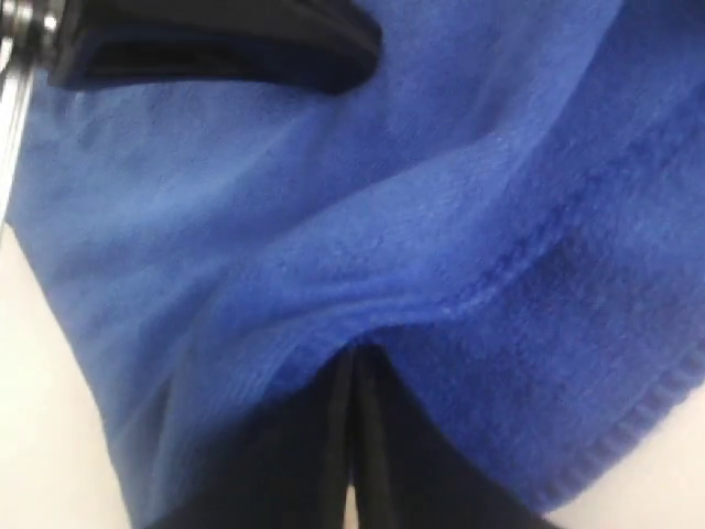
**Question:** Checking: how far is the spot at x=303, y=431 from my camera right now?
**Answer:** From where the picture was taken, the spot at x=303, y=431 is about 8.0 cm away.

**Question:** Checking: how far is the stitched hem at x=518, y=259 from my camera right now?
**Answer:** From where the picture was taken, the stitched hem at x=518, y=259 is about 11.6 cm away.

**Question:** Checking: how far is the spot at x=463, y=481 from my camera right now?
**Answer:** From where the picture was taken, the spot at x=463, y=481 is about 6.9 cm away.

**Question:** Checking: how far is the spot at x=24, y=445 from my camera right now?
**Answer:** From where the picture was taken, the spot at x=24, y=445 is about 25.8 cm away.

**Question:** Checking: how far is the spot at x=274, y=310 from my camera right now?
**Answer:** From where the picture was taken, the spot at x=274, y=310 is about 10.8 cm away.

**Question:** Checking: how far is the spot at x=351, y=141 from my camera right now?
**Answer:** From where the picture was taken, the spot at x=351, y=141 is about 13.9 cm away.

